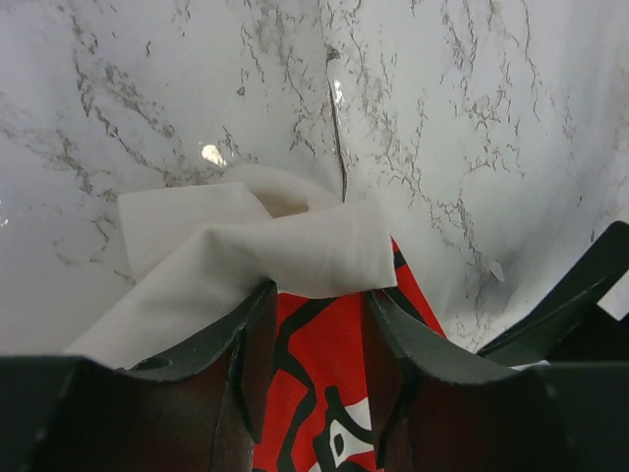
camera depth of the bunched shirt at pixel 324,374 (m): 0.171
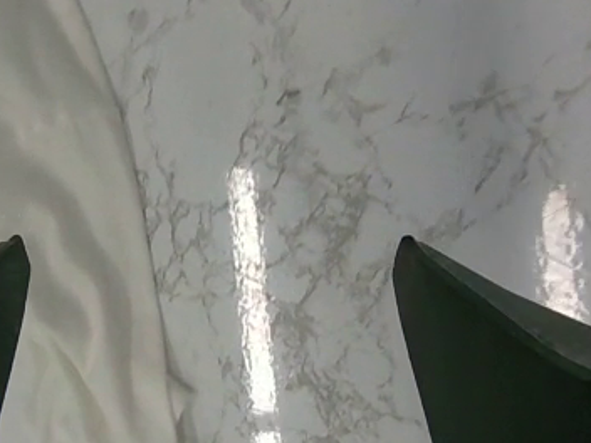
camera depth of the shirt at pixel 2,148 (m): 0.338
